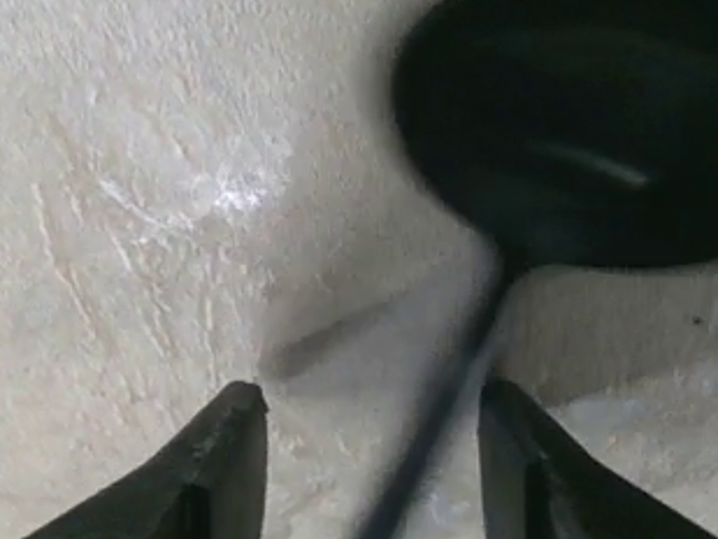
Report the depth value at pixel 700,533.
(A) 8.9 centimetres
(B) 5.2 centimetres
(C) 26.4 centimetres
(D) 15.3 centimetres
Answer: A
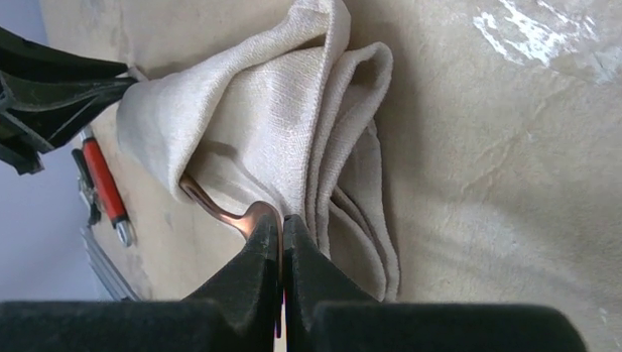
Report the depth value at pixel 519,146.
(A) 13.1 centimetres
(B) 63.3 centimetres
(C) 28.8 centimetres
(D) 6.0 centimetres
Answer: A
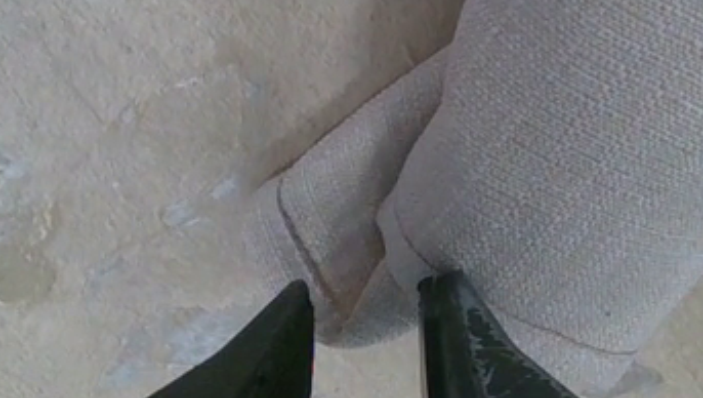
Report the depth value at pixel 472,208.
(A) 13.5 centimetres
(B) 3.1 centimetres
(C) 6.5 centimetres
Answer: A
